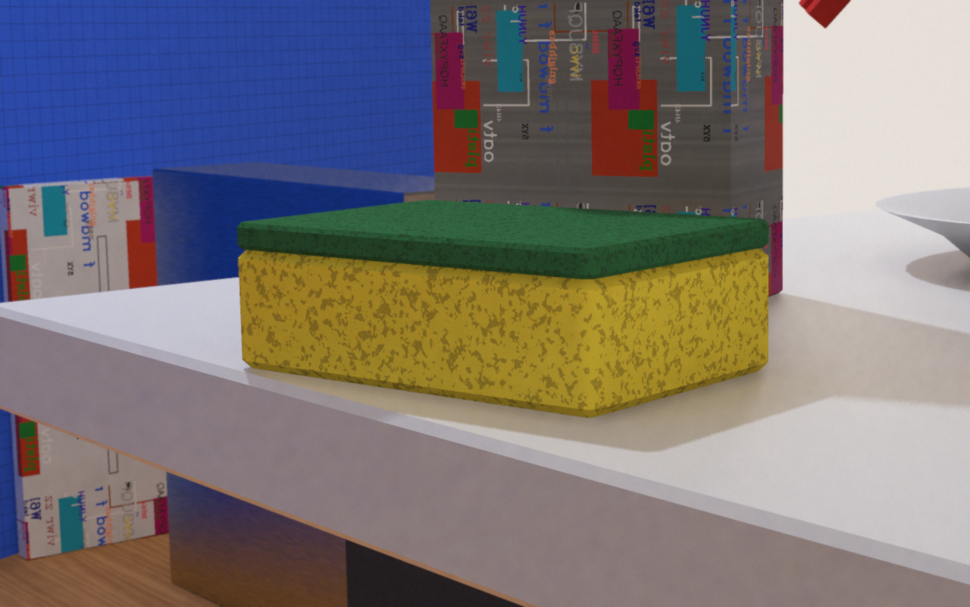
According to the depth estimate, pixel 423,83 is 477 centimetres from the camera.
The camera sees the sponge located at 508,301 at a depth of 36 centimetres.
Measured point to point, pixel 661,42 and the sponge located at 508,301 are 15 centimetres apart.
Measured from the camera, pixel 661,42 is 48 centimetres away.
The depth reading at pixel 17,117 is 355 centimetres.
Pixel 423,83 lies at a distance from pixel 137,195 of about 131 centimetres.
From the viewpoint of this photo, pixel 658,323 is 37 centimetres away.
